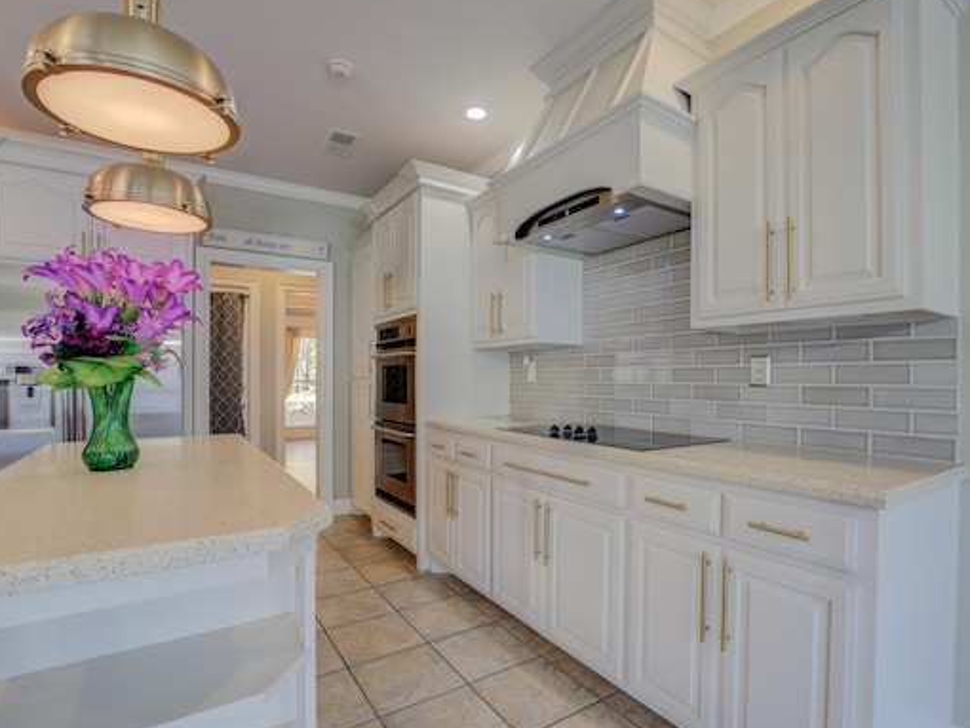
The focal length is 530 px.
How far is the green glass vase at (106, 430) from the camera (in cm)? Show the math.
Opposite edges: (106, 385), (111, 471)
Real size ≈ 23.4 cm
Size in pixels = √((111 - 106)² + (471 - 385)²) = 86 px
Depth = focal length × real size / size in pixels = 530 × 23.4 / 86 = 144.2 cm
